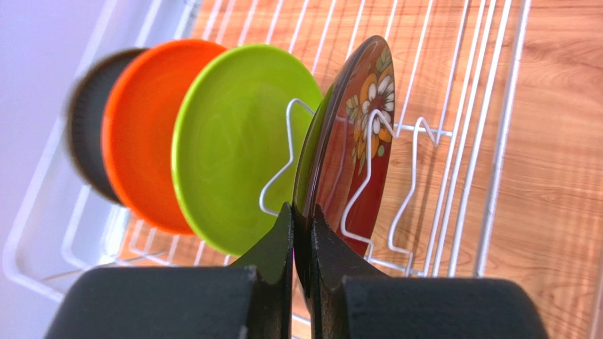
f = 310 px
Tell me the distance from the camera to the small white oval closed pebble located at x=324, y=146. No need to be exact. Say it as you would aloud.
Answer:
Not in the image
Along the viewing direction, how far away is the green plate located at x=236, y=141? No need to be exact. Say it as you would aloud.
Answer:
Twenty centimetres
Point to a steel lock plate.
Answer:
Not found
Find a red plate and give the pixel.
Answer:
x=357, y=134
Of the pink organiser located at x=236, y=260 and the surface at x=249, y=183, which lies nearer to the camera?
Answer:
No pink organiser visible
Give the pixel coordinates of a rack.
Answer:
x=501, y=142
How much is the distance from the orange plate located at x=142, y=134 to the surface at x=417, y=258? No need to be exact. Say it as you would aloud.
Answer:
Twenty-three centimetres
